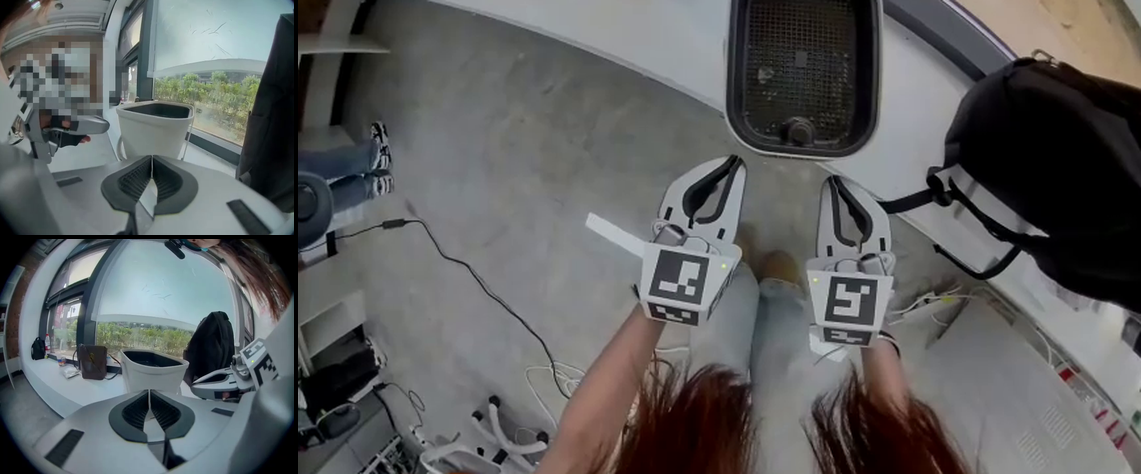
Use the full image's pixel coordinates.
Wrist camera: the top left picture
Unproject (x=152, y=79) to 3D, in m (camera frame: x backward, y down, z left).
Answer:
(-0.623, -0.318, -0.045)

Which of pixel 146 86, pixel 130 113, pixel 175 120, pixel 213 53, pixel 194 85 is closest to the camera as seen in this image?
pixel 175 120

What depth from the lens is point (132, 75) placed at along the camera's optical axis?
103.5cm

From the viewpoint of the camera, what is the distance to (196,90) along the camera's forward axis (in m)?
0.366

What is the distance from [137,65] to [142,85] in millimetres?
166

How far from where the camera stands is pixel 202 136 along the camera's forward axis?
0.308m

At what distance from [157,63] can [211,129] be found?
1.947 ft

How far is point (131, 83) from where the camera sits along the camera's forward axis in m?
1.084

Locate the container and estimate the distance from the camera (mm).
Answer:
[153,127], 125 mm

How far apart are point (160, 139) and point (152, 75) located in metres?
0.617

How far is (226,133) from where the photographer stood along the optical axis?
10.27 inches

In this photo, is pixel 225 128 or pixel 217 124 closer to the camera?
pixel 225 128

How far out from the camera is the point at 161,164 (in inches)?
3.22

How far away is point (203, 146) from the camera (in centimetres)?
28.6

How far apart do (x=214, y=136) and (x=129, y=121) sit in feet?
1.324

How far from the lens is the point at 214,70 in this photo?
0.257 m

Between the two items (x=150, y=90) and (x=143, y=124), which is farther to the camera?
(x=150, y=90)

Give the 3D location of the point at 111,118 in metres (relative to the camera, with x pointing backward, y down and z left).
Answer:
(-0.746, 0.007, 0.353)
